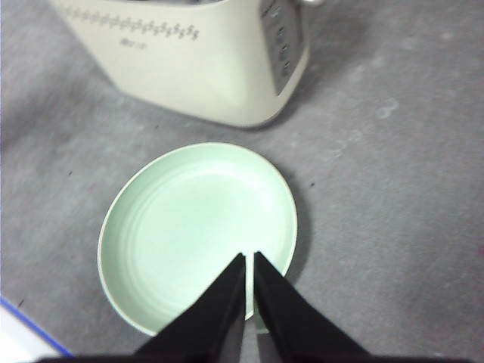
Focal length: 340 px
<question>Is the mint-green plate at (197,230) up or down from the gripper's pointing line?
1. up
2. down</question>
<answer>2</answer>
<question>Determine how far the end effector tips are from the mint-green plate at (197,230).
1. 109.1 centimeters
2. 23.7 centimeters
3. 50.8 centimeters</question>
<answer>2</answer>
